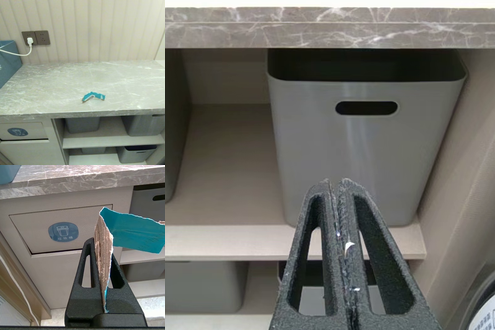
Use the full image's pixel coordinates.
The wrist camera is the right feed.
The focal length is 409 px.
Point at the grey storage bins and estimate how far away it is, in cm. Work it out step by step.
Position in the image: (366, 137)
Opposite edges: (275, 137), (444, 137)
Span in the image = 444 − 275 = 169 px
True span ≈ 23.3 cm
Depth = focal length × true span / span in the image = 409 × 23.3 / 169 = 56.4 cm
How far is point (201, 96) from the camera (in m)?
0.965
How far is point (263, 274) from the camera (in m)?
1.124
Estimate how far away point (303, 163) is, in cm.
59.9
